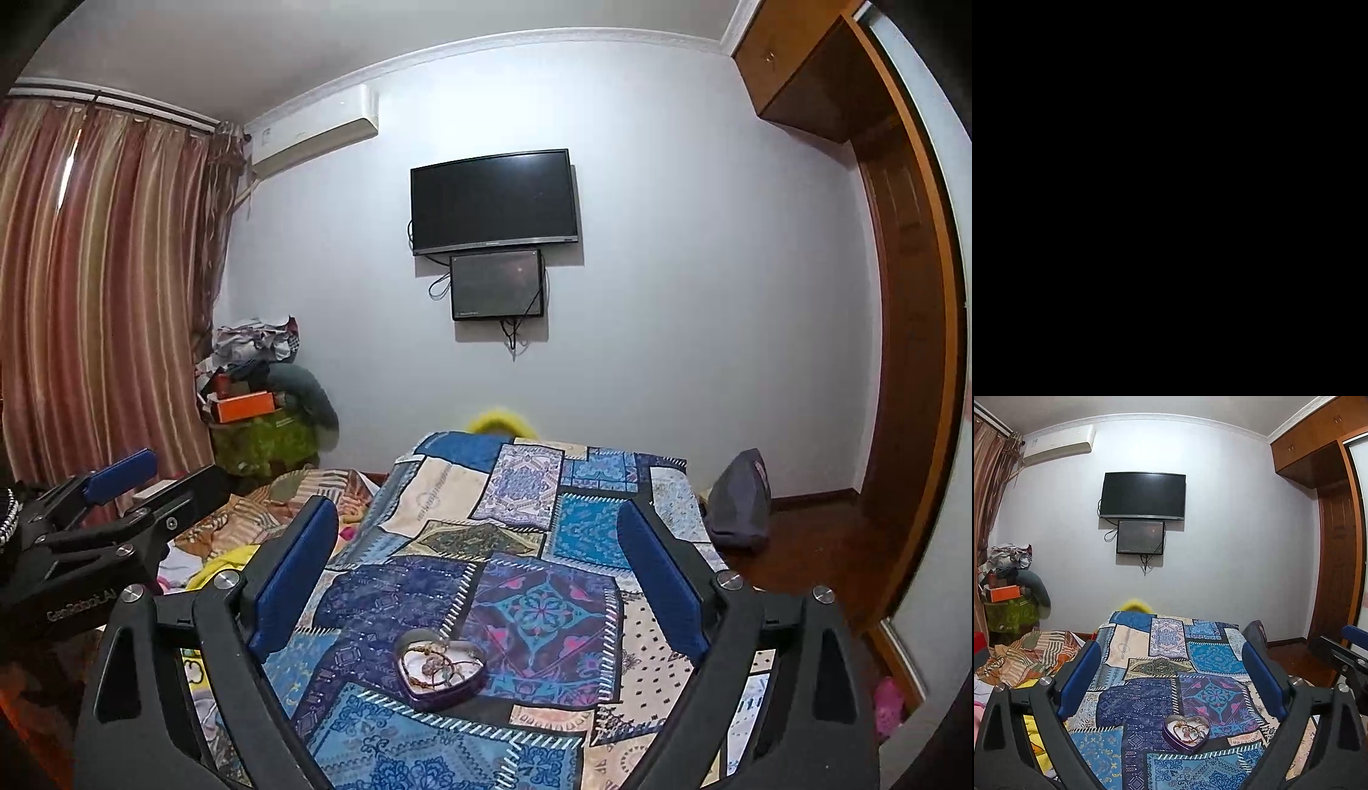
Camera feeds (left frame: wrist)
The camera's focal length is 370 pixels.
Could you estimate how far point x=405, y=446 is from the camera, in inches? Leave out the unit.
74.5

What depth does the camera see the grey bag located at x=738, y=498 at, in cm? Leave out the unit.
127.0

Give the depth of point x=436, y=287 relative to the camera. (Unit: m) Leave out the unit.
1.681

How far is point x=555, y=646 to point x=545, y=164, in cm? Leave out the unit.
166.7

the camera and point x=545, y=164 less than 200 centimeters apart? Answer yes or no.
Yes

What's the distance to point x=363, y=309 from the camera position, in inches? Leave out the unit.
70.8

